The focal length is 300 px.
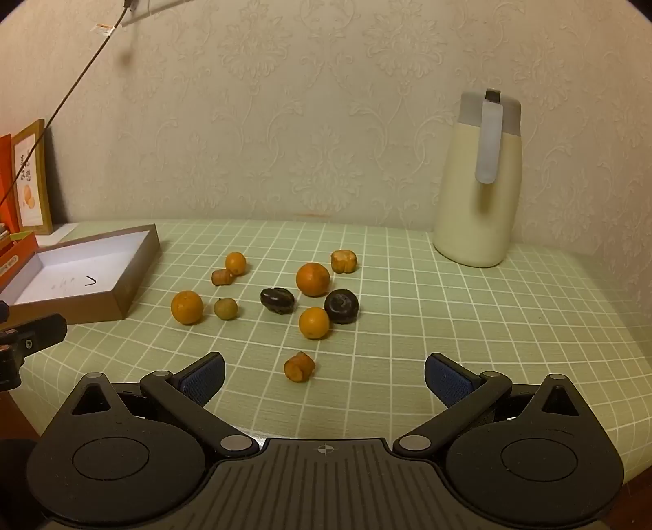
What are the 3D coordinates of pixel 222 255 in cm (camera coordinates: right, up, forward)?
(-17.0, 4.3, 48.0)

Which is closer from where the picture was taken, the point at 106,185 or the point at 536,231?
the point at 536,231

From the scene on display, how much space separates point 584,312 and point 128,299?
0.683m

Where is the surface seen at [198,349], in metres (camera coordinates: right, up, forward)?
(-0.141, -0.074, 0.310)

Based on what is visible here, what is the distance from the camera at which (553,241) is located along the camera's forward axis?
20.72 inches

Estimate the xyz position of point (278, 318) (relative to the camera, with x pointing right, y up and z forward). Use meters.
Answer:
(-0.056, -0.043, 0.356)

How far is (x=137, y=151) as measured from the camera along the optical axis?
0.556 m

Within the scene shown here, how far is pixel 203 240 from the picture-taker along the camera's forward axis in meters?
0.522

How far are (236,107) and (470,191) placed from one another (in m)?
0.439

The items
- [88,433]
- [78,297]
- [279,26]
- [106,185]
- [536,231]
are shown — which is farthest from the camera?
[106,185]

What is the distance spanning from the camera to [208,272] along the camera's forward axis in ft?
1.434

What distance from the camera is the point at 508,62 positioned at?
36.2cm

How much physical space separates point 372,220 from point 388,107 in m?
0.222

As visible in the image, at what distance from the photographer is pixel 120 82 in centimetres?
45.9

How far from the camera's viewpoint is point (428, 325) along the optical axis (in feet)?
1.129

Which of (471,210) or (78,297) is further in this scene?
(471,210)

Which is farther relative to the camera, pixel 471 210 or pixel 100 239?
pixel 100 239

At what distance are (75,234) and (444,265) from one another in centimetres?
83.4

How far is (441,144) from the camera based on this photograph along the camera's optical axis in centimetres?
48.0

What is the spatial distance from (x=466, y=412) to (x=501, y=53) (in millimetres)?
591

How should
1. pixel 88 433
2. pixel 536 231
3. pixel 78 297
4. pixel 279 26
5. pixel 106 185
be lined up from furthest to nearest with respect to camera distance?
pixel 106 185, pixel 536 231, pixel 279 26, pixel 78 297, pixel 88 433

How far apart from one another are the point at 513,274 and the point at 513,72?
369 millimetres

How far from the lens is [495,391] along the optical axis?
0.075 meters
